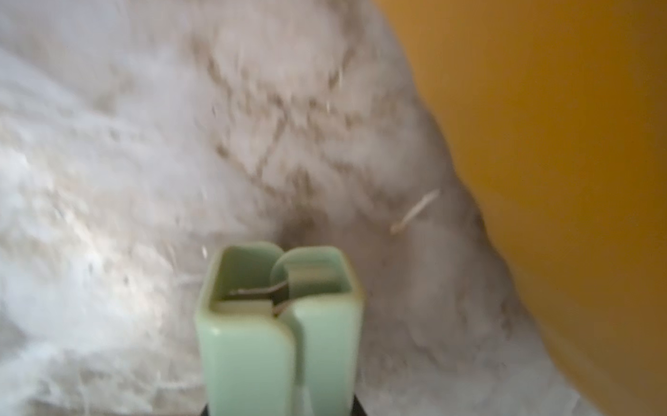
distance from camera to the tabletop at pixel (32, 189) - 7 centimeters.
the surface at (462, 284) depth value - 12 centimeters.
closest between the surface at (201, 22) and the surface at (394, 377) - The surface at (201, 22).
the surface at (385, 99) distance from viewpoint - 9 centimeters.
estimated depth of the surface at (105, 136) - 7 centimeters.
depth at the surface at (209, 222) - 9 centimeters.
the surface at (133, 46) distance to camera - 7 centimeters.
